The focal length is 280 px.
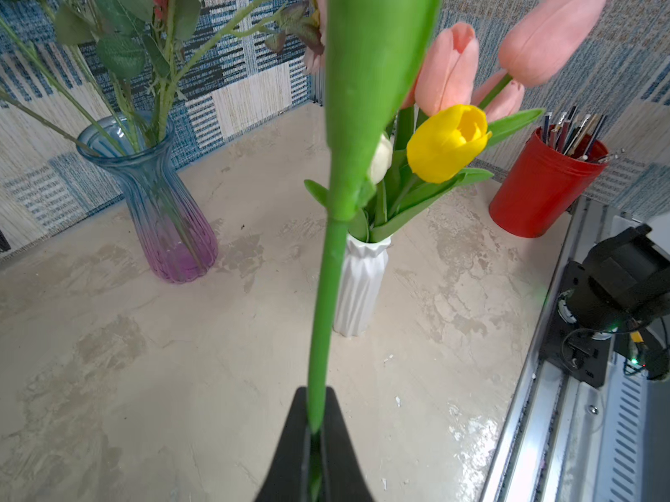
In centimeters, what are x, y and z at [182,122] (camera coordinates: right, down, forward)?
(-34.3, -26.9, 60.3)

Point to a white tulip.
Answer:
[383, 157]

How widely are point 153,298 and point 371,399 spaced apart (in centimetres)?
34.8

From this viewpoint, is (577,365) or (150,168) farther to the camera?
(577,365)

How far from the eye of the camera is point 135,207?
33.7 cm

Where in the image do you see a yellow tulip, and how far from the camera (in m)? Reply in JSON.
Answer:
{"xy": [448, 143], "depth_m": 0.148}

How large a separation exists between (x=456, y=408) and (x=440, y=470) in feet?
0.222

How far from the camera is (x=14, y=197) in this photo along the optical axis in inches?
16.88

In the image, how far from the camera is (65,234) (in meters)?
0.484

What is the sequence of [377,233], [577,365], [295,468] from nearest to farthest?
[295,468], [377,233], [577,365]

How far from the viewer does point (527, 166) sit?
48.6 cm

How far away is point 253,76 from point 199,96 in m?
0.158

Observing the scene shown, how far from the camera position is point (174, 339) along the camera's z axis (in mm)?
386

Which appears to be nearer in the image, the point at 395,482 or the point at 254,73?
the point at 395,482

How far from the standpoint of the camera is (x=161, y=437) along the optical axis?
0.317 m

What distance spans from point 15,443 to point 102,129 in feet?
1.138

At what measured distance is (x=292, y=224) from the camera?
0.535m

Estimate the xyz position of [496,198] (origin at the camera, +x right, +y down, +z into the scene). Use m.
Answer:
(0.313, -0.097, 0.567)

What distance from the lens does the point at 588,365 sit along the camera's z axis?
400mm
